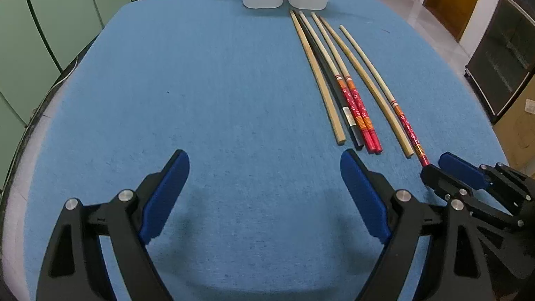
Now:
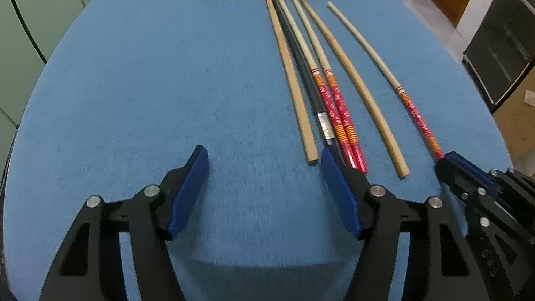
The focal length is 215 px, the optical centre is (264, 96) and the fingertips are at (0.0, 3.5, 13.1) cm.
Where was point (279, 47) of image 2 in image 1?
[308, 59]
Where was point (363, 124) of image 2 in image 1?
[376, 117]
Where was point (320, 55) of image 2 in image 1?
[341, 65]
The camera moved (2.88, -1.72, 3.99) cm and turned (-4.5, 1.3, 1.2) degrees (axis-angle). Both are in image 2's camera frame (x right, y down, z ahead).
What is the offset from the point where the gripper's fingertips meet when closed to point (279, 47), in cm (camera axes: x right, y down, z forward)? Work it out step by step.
Same point in image 1: (308, 59)
Lens distortion: small
Without the rotation = (308, 59) rotated by (4.5, -1.3, -1.2) degrees = (303, 41)
Shift in x = 303 - 279 = 24 px
Pixels from centre = 303 - 264 = 39 px
Depth = (focal length * move right - pixels from centre * move ahead) / shift = (215 * 2.88 - 39 * 3.99) / 24 = (619.2 - 155.61) / 24 = 463.59 / 24 = 19.3 cm
Right of the camera = (x - centre x) * depth / focal length = (279 - 264) * 19.3 / 215 = 1.3 cm
Down from the camera = (y - centre y) * depth / focal length = (47 - 96) * 19.3 / 215 = -4.4 cm
From the fingertips = (right, down, depth) - fingertips = (1.3, -4.4, 19.3) - (0.0, 3.5, 13.1) = (1.3, -7.9, 6.2) cm
Between the fingers? no
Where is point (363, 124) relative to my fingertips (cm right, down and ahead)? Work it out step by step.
Same point in image 1: (376, 117)
Lens distortion: noticeable, but triangulation still works here
Without the rotation = (376, 117) rotated by (4.5, -1.3, -1.2) degrees = (370, 98)
Shift in y = 98 - 124 = -26 px
Pixels from centre = 98 - 96 = 2 px
Depth = (focal length * move down - pixels from centre * move ahead) / shift = (215 * (-1.72) - 2 * 3.99) / (-26) = (-369.8 - 7.98) / (-26) = -377.78 / (-26) = 14.5 cm
Right of the camera ≈ 7.2 cm
Down from the camera ≈ 2.0 cm
From the fingertips = (right, down, depth) - fingertips = (7.2, 2.0, 14.5) - (0.0, 3.5, 13.1) = (7.2, -1.5, 1.4) cm
Between the fingers? no
